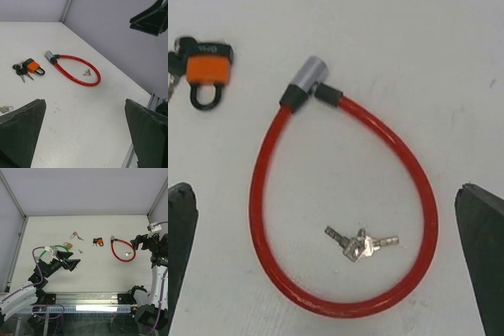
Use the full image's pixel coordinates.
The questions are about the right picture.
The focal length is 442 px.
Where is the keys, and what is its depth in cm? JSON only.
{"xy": [357, 242], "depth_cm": 39.6}
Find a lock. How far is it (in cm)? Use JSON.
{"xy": [307, 76], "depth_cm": 44.1}
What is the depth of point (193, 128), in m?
0.444
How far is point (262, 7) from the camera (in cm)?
50.4
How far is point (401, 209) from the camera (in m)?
0.408
